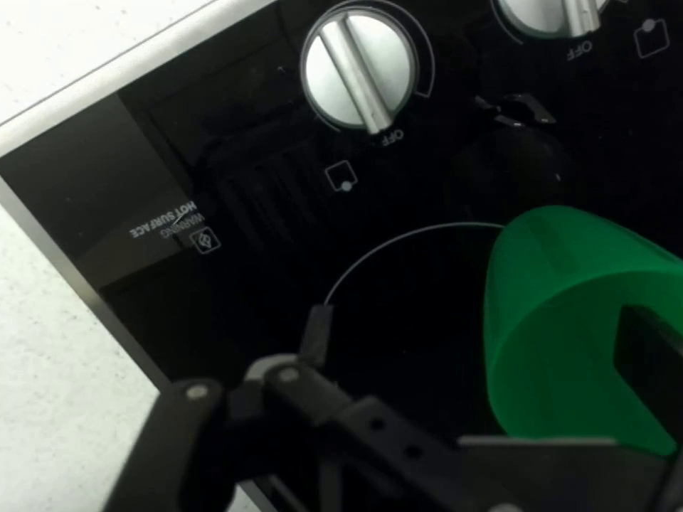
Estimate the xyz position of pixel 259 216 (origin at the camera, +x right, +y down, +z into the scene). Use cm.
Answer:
(-3.5, -1.7, 22.6)

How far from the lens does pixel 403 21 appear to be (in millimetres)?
184

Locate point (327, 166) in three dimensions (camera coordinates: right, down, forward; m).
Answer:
(-0.005, -0.037, 0.213)

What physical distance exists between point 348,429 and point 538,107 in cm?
15.3

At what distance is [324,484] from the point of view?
9.8 cm

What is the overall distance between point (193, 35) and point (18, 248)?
0.436ft

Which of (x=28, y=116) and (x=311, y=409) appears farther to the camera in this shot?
(x=28, y=116)

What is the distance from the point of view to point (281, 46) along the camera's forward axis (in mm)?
193

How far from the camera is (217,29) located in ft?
0.63

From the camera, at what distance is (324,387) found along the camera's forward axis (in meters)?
0.11

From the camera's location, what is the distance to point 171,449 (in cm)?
9.4

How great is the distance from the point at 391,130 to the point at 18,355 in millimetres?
221

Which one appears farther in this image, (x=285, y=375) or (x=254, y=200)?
(x=254, y=200)

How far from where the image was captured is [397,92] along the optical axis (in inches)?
7.39

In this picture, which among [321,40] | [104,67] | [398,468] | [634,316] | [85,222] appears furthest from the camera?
[85,222]

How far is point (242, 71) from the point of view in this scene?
0.651ft

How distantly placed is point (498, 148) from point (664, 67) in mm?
65

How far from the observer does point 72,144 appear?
0.717ft

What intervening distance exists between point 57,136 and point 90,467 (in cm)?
19.5

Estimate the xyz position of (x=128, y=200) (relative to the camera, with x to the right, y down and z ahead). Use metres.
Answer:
(-0.090, -0.024, 0.229)

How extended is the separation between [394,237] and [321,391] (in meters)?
0.12

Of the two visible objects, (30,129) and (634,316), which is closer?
(634,316)

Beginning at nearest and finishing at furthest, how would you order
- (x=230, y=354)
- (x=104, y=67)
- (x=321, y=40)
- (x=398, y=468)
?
(x=398, y=468) → (x=321, y=40) → (x=104, y=67) → (x=230, y=354)
